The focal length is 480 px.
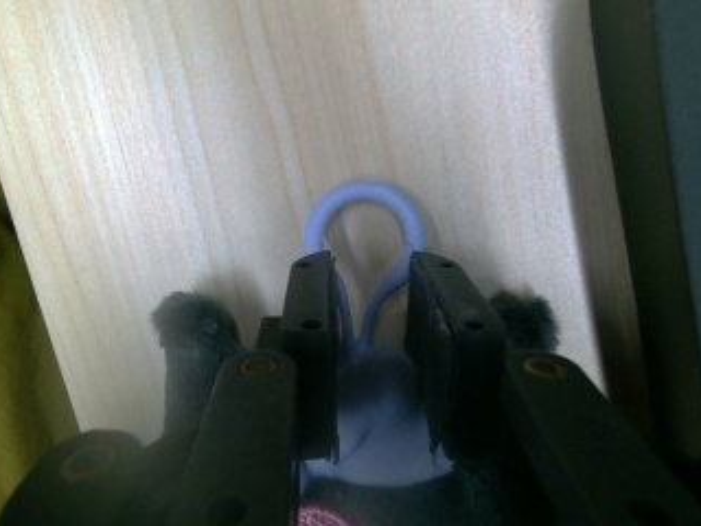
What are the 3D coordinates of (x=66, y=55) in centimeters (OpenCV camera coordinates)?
(-7.3, -5.4, 11.9)

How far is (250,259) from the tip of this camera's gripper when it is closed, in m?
0.032

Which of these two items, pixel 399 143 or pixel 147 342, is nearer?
pixel 399 143

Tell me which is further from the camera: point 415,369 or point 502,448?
point 415,369

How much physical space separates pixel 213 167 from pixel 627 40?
0.094 meters

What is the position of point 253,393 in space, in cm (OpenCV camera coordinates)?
(-1.3, 1.7, 6.3)

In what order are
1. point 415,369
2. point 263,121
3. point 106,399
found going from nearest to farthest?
point 415,369
point 263,121
point 106,399

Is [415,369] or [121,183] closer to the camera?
[415,369]

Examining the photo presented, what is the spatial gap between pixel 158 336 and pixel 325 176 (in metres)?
0.064

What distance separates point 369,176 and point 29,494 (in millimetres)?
87

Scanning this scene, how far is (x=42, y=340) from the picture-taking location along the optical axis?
195 millimetres

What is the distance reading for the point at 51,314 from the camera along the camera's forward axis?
0.439 ft

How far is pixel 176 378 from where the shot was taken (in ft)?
0.363

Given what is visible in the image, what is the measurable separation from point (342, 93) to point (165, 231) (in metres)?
0.058

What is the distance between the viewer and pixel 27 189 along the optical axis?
127 millimetres

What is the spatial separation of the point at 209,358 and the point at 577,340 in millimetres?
85

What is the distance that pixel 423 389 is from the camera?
0.087 m

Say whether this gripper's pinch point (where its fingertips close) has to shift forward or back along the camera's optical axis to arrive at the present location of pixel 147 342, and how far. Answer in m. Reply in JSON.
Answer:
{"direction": "forward", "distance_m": 0.019}

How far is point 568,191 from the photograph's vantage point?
107mm

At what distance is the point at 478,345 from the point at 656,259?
0.190ft

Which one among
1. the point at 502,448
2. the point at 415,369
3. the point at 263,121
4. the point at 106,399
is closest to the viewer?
the point at 502,448

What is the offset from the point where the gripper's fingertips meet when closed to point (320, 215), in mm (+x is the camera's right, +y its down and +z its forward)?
(-11, -18, 4)

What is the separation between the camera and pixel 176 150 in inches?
4.69

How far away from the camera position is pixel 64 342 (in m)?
0.135

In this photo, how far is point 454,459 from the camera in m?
0.077

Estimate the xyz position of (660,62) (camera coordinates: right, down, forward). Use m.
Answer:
(0.061, -0.040, 0.097)

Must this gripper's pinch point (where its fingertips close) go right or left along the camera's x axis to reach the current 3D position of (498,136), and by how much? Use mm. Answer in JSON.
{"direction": "right", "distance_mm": 29}
